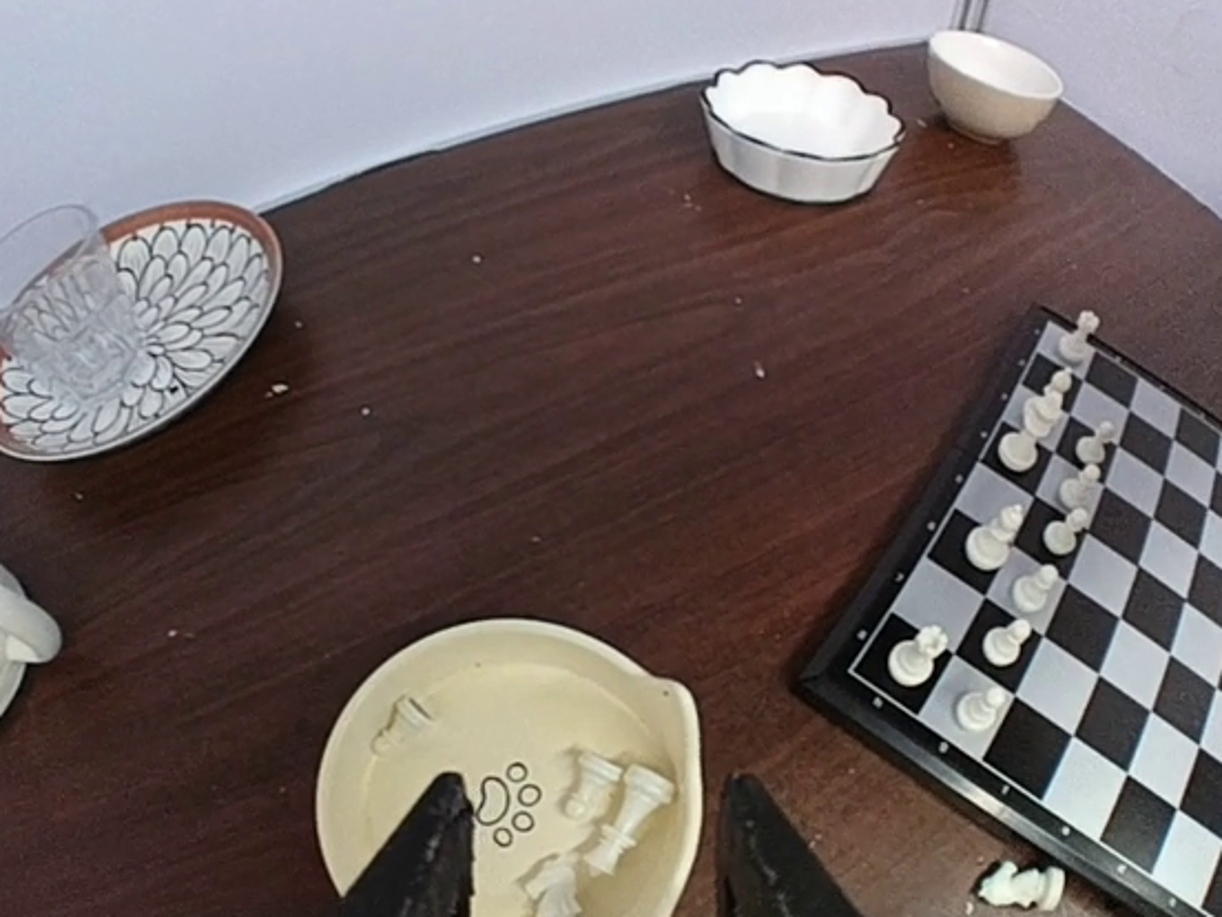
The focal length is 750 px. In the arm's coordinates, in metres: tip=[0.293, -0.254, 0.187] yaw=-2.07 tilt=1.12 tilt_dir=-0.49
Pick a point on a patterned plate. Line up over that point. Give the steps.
Patterned plate: at (198, 295)
Spot straight below the gripper: (598, 887)
Gap right in the picture ≈ -0.246 m
Gap up in the picture ≈ 0.299 m
Picture right, in the arm's axes = (cos(yaw), sin(yaw)) = (cos(-2.07), sin(-2.07)) = (-0.479, -0.878)
Picture up, in the arm's axes = (-sin(yaw), cos(yaw)) = (0.878, -0.479)
Move = gap right · picture right + gap up · picture up = -0.246 · (-0.479, -0.878) + 0.299 · (0.878, -0.479) = (0.380, 0.073) m
Goal = tip + move = (0.293, -0.254) + (0.380, 0.073) = (0.673, -0.181) m
Length of the move = √(0.380² + 0.073²) = 0.387 m
Lined up to begin with (within 0.02 m)? 0.387 ≥ 0.02, so no
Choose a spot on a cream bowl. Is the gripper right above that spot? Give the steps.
Cream bowl: at (359, 738)
Spot straight below the gripper: (598, 887)
Gap right in the picture ≈ -0.084 m
Gap up in the picture ≈ 0.046 m
Picture right, in the arm's axes = (cos(yaw), sin(yaw)) = (cos(-2.07), sin(-2.07)) = (-0.479, -0.878)
Picture up, in the arm's axes = (-sin(yaw), cos(yaw)) = (0.878, -0.479)
Move = gap right · picture right + gap up · picture up = -0.084 · (-0.479, -0.878) + 0.046 · (0.878, -0.479) = (0.081, 0.052) m
Goal = tip + move = (0.293, -0.254) + (0.081, 0.052) = (0.374, -0.202) m
Length of the move = √(0.081² + 0.052²) = 0.096 m
Lined up (within 0.02 m)? 0.096 ≥ 0.02, so no
